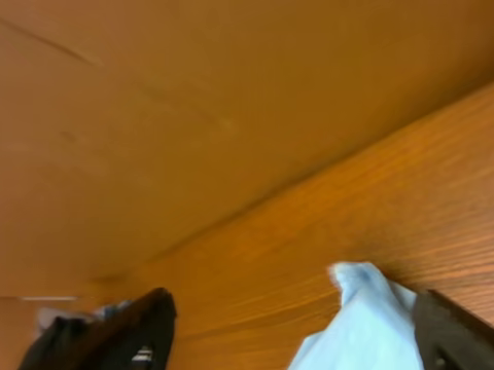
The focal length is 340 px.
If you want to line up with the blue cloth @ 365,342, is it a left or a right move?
right
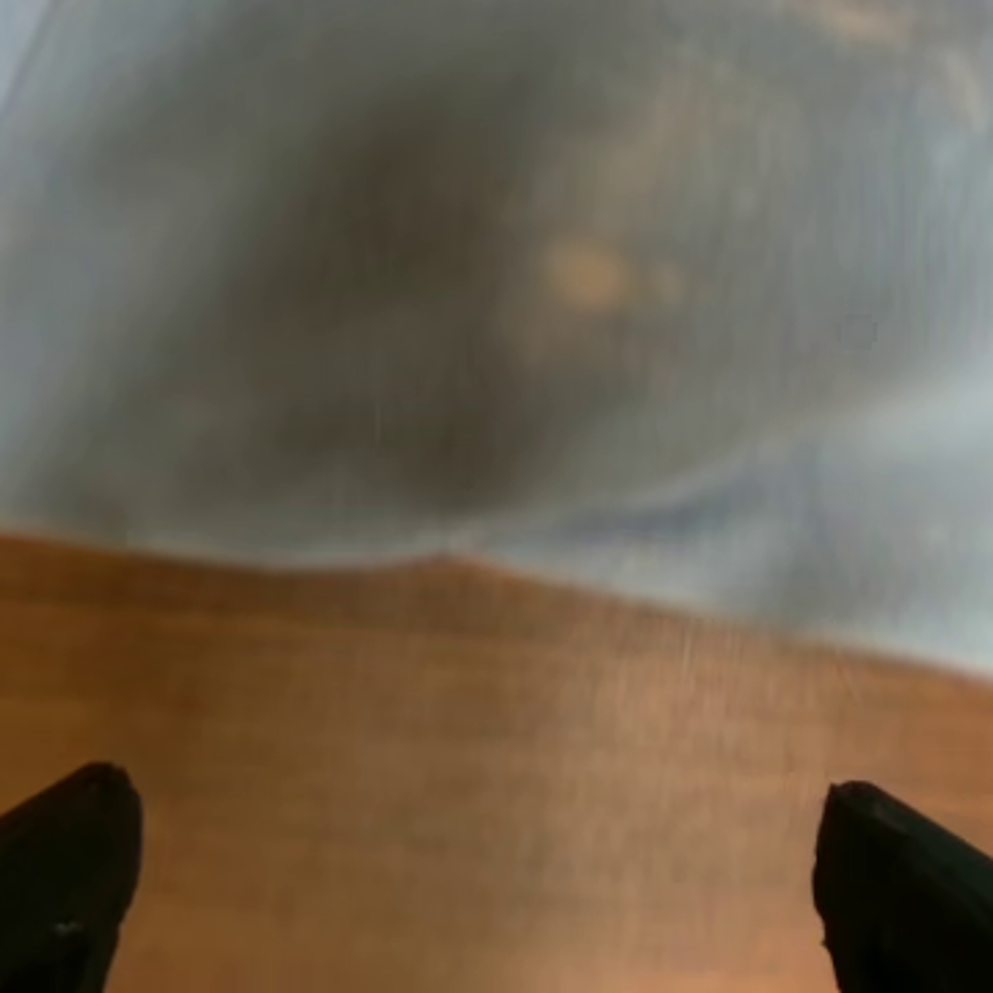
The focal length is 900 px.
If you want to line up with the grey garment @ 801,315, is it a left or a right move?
right
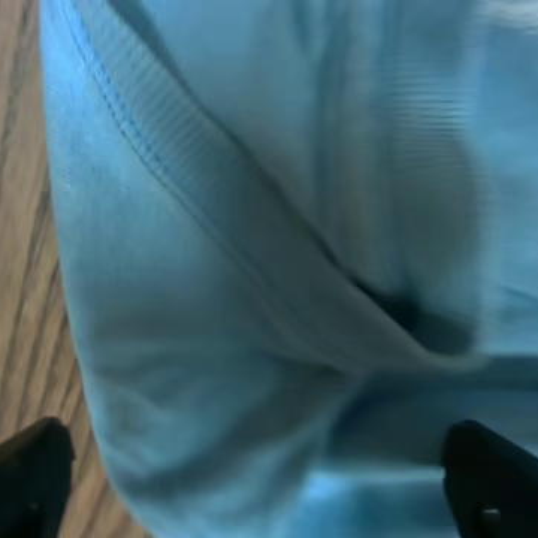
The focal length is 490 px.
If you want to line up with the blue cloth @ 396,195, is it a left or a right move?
right
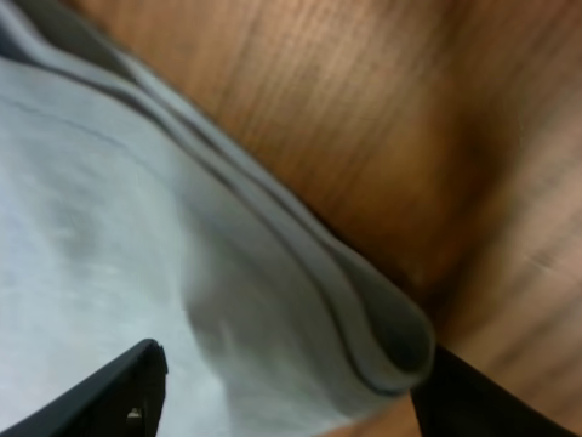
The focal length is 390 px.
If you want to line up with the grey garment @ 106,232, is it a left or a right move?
left
